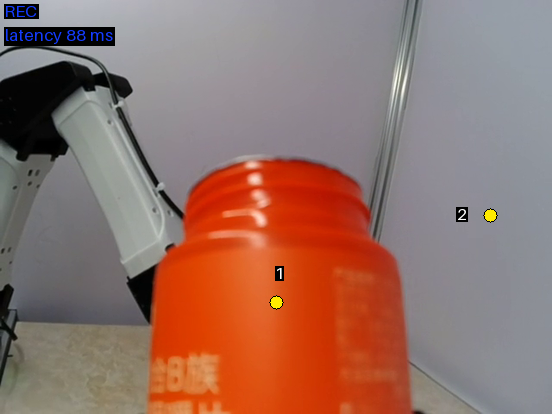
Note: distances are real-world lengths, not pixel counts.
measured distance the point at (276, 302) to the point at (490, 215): 30.1 inches
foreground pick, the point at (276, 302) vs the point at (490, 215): The point at (276, 302)
